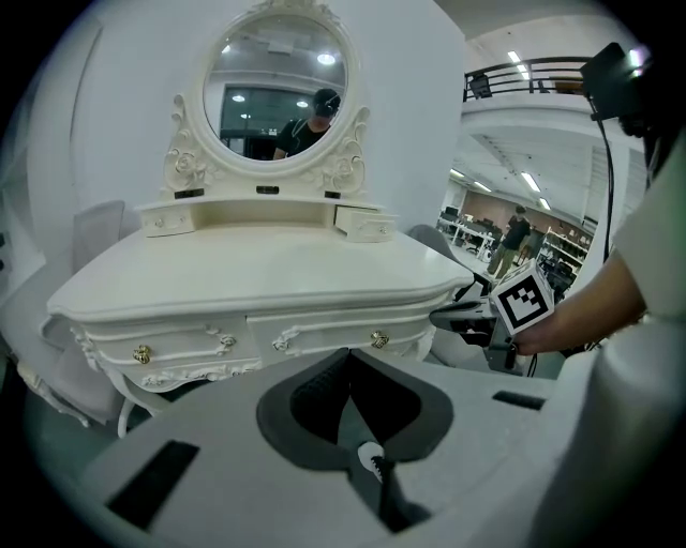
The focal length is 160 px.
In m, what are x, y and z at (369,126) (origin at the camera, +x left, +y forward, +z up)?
(-0.086, 0.457, 0.514)

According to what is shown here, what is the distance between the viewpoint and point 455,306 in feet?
0.881

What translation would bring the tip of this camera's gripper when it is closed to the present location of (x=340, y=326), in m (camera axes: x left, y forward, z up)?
(0.015, 0.130, -0.033)

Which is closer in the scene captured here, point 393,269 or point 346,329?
point 346,329

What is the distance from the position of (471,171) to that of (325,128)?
5820 millimetres

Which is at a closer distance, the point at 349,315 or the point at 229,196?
the point at 349,315

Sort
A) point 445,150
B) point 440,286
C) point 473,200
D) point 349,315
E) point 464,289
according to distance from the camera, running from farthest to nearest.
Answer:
point 473,200
point 464,289
point 445,150
point 440,286
point 349,315

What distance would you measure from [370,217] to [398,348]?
1.005 feet

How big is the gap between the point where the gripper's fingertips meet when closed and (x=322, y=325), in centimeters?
12.7

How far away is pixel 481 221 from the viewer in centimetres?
451.6

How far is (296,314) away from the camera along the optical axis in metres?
0.207

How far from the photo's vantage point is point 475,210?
466.0 cm

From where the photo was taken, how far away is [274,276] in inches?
8.82

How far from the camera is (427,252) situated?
43.4 cm

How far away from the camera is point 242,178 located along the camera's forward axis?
39.2 centimetres

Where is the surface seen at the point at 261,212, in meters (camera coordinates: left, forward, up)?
(0.258, 0.449, 0.181)

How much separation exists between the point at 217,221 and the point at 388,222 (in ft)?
1.689

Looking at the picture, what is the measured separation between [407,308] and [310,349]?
0.177 meters

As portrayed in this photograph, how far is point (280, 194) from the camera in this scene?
45.8 cm

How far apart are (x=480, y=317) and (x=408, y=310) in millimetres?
116

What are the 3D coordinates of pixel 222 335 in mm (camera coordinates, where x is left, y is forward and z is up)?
(189, 204, -100)

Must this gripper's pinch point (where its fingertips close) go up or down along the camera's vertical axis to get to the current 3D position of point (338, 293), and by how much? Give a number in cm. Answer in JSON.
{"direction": "up", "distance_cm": 2.2}

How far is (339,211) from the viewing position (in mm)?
441

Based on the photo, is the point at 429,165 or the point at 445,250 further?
the point at 445,250

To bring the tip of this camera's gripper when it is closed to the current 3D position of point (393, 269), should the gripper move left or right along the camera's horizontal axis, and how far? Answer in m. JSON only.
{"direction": "right", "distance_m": 0.086}

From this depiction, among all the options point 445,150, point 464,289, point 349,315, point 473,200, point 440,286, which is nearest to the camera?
point 349,315

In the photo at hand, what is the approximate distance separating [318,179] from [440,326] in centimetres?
52.8
